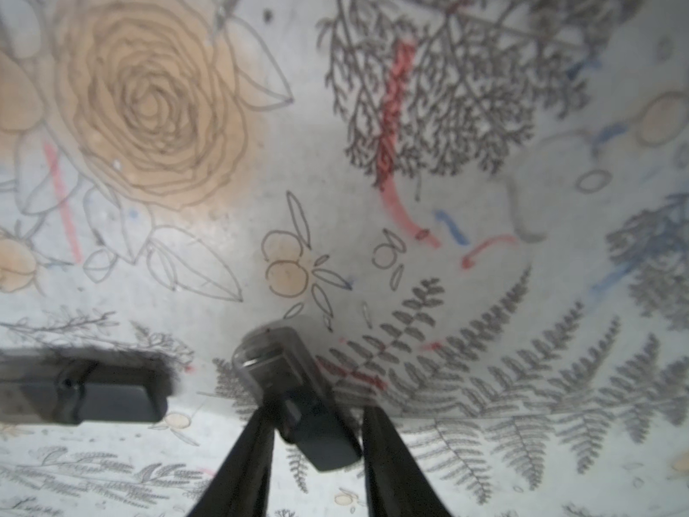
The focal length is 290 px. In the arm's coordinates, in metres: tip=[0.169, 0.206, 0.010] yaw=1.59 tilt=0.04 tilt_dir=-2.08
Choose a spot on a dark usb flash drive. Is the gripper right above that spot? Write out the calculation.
Dark usb flash drive: pixel (288, 380)
Spot straight below the gripper: (319, 423)
Error right in the picture: about -0.009 m
Error up in the picture: about 0.024 m
Picture right, in the arm's axes = (cos(yaw), sin(yaw)) = (cos(1.59), sin(1.59)) = (-0.019, 1.000)
Picture up, in the arm's axes = (-sin(yaw), cos(yaw)) = (-1.000, -0.019)
Move = error right * picture right + error up * picture up = -0.009 * (-0.019, 1.000) + 0.024 * (-1.000, -0.019) = (-0.024, -0.009) m
New position = tip + move = (0.169, 0.206) + (-0.024, -0.009) = (0.145, 0.197) m
Distance to move = sqrt((-0.024)^2 + (-0.009)^2) = 0.026 m
Lined up (within 0.02 m)? 0.026 >= 0.02, so no
